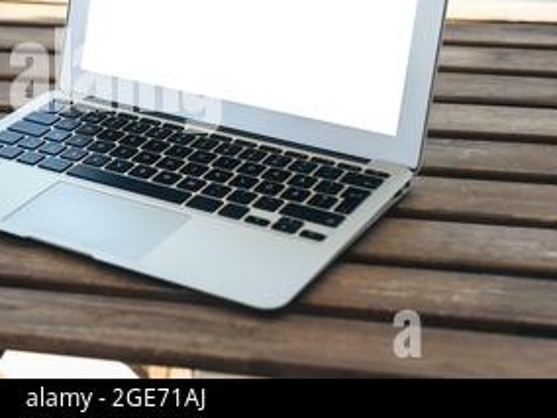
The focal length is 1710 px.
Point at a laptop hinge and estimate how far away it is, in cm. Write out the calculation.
Location: (228, 130)
Opposite edges: (83, 99), (369, 161)
Size in pixels = sqrt((369 - 83)**2 + (161 - 99)**2) = 293 px
True size ~ 20.5 cm
Distance from the camera = focal length * true size / size in pixels = 1710 * 20.5 / 293 = 119.6 cm
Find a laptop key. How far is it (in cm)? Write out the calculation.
Location: (130, 185)
Opposite edges: (71, 169), (187, 199)
Size in pixels = sqrt((187 - 71)**2 + (199 - 169)**2) = 120 px
True size ~ 7.8 cm
Distance from the camera = focal length * true size / size in pixels = 1710 * 7.8 / 120 = 111.2 cm
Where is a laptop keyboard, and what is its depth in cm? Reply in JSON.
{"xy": [189, 167], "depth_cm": 114.8}
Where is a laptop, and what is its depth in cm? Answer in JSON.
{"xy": [224, 79], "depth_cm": 120.9}
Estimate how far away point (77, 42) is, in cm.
126.8
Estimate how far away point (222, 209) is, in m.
1.098
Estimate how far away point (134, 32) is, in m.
1.247
